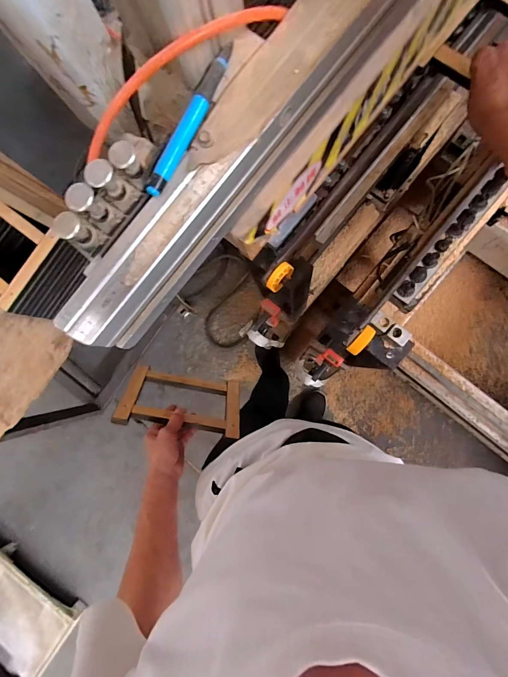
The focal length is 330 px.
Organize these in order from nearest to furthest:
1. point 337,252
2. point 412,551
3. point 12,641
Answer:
1. point 412,551
2. point 337,252
3. point 12,641

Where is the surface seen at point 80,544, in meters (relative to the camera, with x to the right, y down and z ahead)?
(-0.895, 1.061, 1.687)

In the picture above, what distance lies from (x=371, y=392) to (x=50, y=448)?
1.747 metres

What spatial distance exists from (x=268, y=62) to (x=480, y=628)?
0.365 meters

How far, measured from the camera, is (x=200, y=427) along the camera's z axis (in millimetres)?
663

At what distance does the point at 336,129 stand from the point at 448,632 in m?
0.446

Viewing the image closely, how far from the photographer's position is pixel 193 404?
1535 millimetres

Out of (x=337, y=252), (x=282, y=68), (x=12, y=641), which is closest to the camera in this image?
(x=282, y=68)

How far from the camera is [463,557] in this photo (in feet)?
0.610

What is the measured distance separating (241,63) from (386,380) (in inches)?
54.16

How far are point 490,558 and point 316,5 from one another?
38.3 centimetres

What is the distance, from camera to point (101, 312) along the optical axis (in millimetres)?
259

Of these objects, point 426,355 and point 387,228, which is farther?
point 387,228

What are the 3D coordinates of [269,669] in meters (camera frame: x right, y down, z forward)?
(0.007, 0.160, 0.158)

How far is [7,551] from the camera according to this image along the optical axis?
68.80 inches

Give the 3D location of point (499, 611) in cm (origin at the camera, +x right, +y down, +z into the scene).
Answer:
(11.7, 13.0, 15.6)

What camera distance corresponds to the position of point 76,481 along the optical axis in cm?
177.3

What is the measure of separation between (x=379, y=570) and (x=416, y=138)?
0.755m

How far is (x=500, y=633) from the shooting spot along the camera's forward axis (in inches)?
5.82

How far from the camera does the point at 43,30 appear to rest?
23.12 inches

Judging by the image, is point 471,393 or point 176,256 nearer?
point 176,256

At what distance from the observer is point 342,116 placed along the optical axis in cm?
37.3

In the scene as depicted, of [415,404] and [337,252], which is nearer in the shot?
[337,252]
